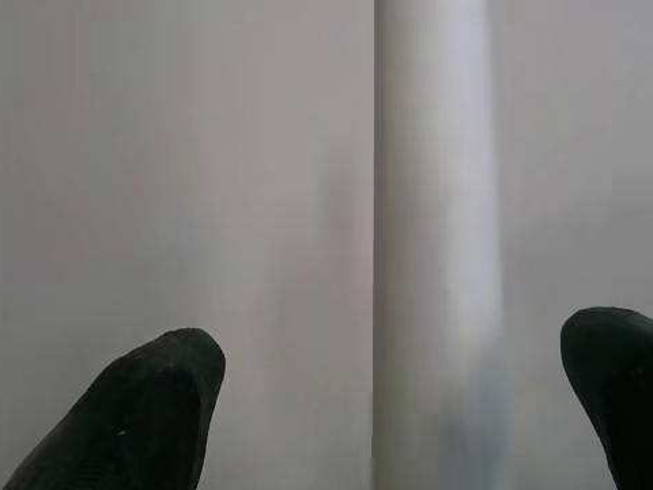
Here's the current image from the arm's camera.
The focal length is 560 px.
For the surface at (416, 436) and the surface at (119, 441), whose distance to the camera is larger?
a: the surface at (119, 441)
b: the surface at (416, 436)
b

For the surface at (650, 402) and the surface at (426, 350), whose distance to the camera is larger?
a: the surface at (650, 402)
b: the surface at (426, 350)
b

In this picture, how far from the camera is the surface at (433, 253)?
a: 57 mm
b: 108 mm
b

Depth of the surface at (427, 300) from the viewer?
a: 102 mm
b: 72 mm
a

